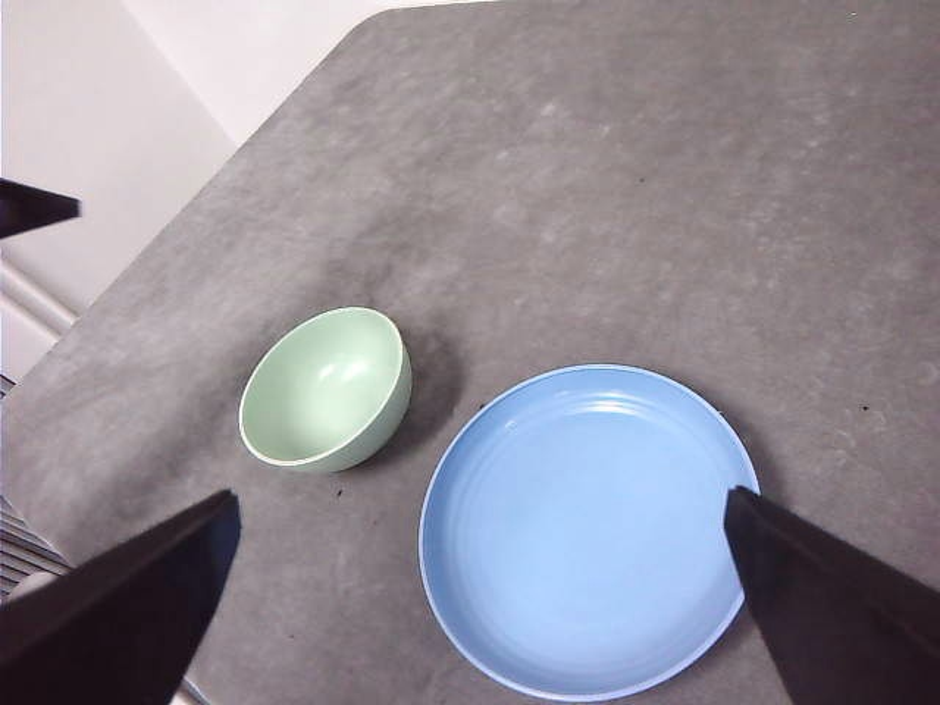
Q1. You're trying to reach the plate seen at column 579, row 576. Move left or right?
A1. From what I can see, right.

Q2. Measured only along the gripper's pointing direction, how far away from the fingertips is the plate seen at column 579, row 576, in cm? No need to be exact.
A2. Close to 20cm.

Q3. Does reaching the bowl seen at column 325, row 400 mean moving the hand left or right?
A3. The bowl seen at column 325, row 400? left.

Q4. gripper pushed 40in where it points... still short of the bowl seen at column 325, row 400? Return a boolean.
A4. False

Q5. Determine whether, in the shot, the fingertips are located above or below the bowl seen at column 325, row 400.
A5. In the shot, the fingertips are below the bowl seen at column 325, row 400.

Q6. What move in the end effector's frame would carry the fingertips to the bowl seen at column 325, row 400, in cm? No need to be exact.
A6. You'd move 13cm left, 16cm down and 39cm forward.

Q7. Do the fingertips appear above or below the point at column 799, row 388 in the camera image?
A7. In the camera image, the fingertips are below the point at column 799, row 388.

